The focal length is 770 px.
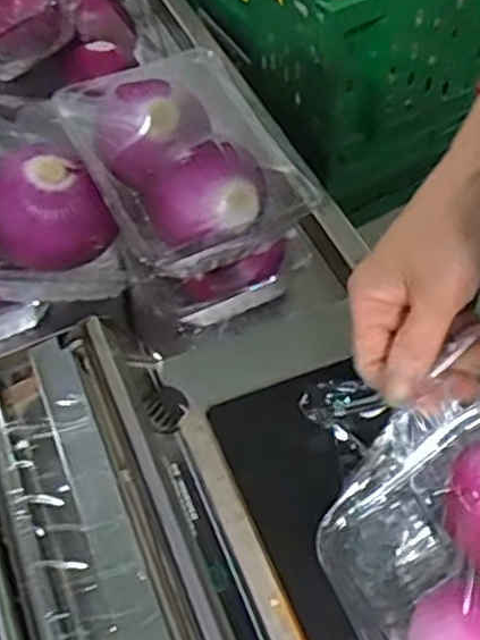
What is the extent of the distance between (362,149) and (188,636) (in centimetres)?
57.3

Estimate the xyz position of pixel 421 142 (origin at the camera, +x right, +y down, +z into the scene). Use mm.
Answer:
(199, -194, 813)

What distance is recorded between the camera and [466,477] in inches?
13.02

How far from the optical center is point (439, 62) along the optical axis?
73.7cm

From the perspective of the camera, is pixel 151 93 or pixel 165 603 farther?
pixel 151 93

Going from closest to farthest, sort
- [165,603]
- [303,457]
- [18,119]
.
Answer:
[165,603], [303,457], [18,119]

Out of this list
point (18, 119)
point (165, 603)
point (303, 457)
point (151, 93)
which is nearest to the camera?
point (165, 603)

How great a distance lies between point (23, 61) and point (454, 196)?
519 mm

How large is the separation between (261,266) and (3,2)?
361mm

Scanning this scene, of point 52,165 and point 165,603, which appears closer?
point 165,603

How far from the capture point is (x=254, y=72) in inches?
31.73

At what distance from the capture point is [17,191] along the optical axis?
548mm

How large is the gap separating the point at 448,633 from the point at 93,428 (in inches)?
7.21

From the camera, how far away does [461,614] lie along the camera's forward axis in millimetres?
307

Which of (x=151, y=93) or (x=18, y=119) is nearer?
(x=151, y=93)

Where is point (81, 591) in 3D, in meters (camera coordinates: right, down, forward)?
(-0.066, 0.115, 0.339)

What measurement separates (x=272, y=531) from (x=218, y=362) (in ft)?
0.40

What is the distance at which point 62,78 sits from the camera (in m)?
0.76

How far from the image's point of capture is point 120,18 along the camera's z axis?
807 mm

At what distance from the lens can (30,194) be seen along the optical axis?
1.808 ft

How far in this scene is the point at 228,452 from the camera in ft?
1.39

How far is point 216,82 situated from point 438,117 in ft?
1.04

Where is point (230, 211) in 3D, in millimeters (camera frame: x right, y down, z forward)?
(-5, -69, 484)
